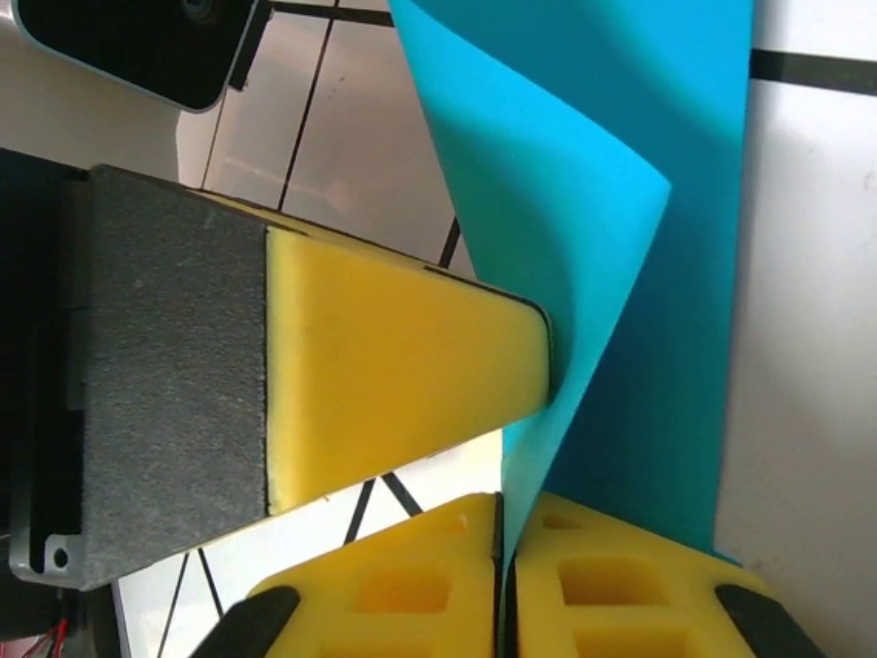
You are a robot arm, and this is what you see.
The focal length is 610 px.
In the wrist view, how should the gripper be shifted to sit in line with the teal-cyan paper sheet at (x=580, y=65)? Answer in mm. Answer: right 13 mm, up 62 mm
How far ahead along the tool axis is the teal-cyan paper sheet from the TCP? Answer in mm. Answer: 44 mm
